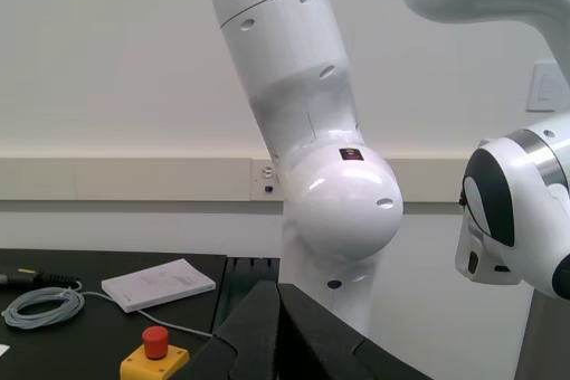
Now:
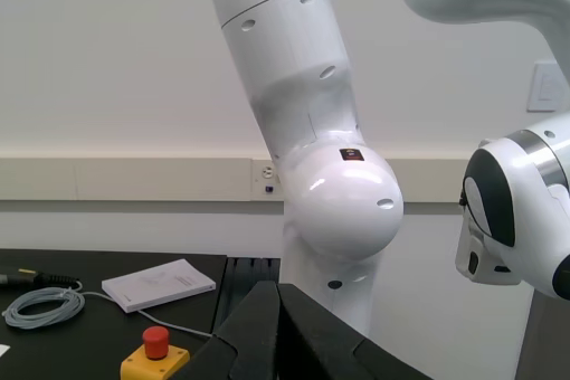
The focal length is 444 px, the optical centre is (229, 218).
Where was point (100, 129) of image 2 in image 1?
[10, 50]
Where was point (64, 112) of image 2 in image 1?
out of view
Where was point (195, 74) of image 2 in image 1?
out of view
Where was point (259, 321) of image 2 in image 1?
on the gripper
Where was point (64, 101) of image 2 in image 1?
out of view
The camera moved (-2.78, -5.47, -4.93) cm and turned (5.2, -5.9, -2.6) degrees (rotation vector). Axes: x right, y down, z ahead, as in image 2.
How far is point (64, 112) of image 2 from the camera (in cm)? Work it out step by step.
In image 1: out of view, so can't triangulate
Depth ≈ 80.7 cm
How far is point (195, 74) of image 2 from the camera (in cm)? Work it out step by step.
In image 1: out of view, so can't triangulate
Depth ≈ 76.5 cm
